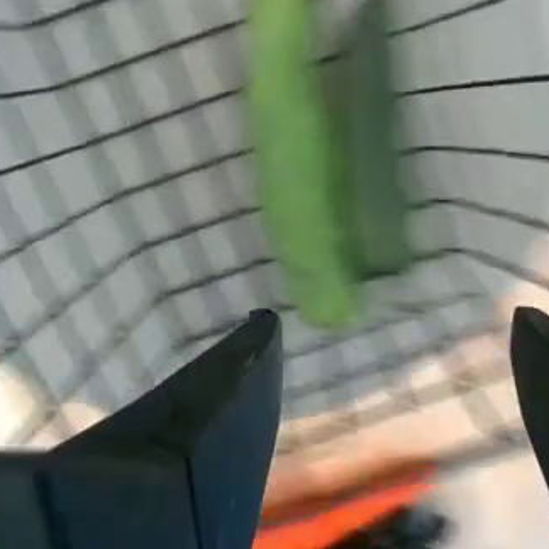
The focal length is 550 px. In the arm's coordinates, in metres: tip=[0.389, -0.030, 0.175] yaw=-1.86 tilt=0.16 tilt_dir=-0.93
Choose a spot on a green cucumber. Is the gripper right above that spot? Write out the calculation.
Green cucumber: pixel (297, 163)
Spot straight below the gripper: (326, 216)
Offset right in the picture: about -0.013 m
Offset up in the picture: about 0.023 m
Picture right, in the arm's axes = (cos(yaw), sin(yaw)) = (cos(-1.86), sin(-1.86)) = (-0.285, -0.958)
Picture up, in the arm's axes = (-sin(yaw), cos(yaw)) = (0.958, -0.285)
Move = offset right * picture right + offset up * picture up = -0.013 * (-0.285, -0.958) + 0.023 * (0.958, -0.285) = (0.026, 0.006) m
Goal = tip + move = (0.389, -0.030) + (0.026, 0.006) = (0.415, -0.024) m
Length of the move = sqrt(0.026^2 + 0.006^2) = 0.027 m
Lined up (within 0.02 m)? 0.027 >= 0.02, so no
